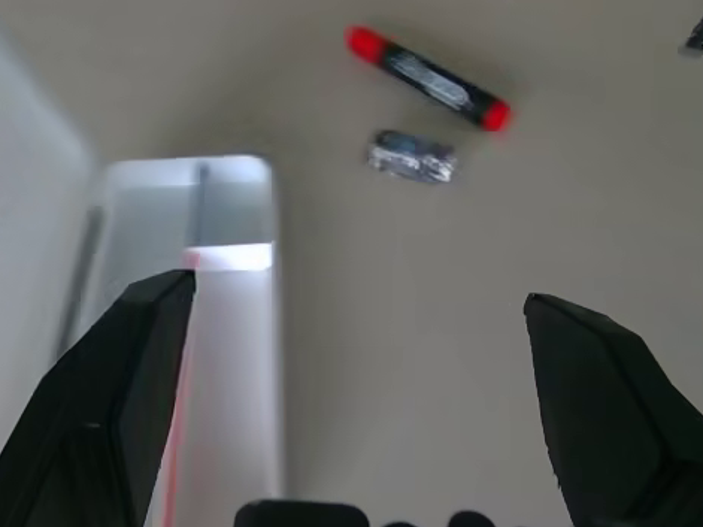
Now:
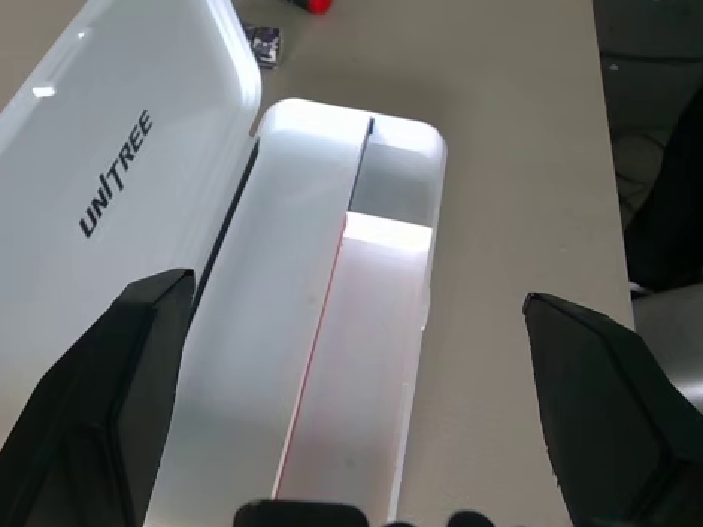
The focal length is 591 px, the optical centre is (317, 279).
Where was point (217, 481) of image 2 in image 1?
out of view
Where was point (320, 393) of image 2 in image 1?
out of view
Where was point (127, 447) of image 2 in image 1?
on the gripper
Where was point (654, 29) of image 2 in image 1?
out of view
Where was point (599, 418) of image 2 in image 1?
on the gripper
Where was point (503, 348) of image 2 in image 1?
out of view
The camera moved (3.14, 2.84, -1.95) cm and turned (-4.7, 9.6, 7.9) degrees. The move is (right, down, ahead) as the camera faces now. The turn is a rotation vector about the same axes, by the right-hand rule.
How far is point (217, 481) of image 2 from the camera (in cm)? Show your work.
Match in image 1: out of view, so can't triangulate
Depth ≈ 19.2 cm
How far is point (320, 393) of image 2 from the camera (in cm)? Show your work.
Match in image 1: out of view, so can't triangulate
Depth ≈ 21.2 cm
